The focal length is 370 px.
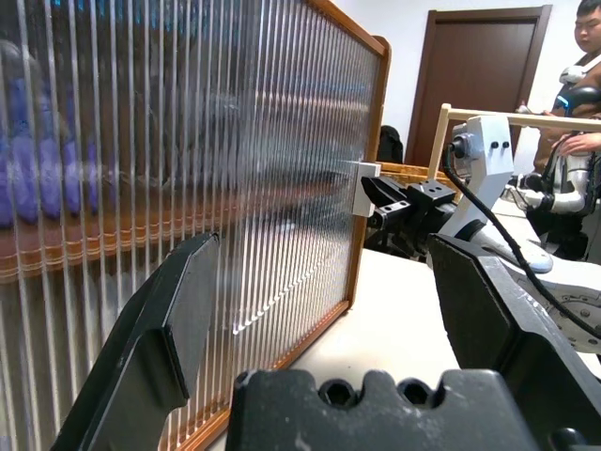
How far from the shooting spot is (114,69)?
0.473 feet

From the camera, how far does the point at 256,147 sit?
0.24m

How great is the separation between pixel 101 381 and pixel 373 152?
1.210ft

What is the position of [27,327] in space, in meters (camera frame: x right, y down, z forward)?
(-0.104, 0.039, 0.139)

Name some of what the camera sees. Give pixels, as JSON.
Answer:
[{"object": "person", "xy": [582, 56]}]

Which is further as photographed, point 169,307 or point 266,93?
point 266,93

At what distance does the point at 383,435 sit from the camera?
0.05 metres

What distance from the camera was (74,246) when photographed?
0.484ft

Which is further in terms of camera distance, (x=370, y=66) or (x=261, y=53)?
(x=370, y=66)

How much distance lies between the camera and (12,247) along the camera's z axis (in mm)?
129

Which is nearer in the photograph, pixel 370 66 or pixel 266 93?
pixel 266 93

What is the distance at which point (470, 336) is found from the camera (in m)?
0.08

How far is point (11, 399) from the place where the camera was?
14.0 centimetres

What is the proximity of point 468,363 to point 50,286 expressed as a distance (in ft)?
0.49

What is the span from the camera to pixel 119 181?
0.16 meters

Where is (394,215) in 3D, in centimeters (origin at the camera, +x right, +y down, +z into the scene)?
(8.7, -1.0, 34.4)

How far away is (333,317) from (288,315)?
0.330 feet

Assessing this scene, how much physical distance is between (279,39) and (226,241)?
0.13m
